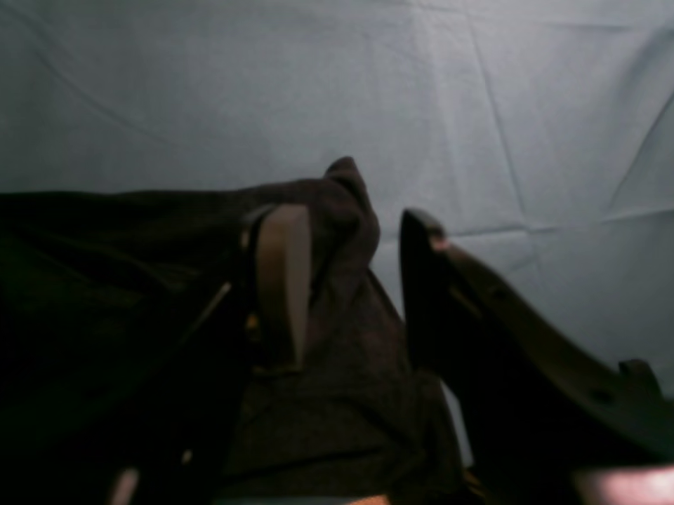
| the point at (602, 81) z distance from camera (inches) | 17.2 |
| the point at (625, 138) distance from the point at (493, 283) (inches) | 18.4 |
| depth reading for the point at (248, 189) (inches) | 11.2 |
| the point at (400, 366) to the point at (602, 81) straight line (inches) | 16.6 |
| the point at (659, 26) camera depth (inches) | 19.6 |
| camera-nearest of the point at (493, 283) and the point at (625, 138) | point at (493, 283) |
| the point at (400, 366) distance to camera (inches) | 10.5 |
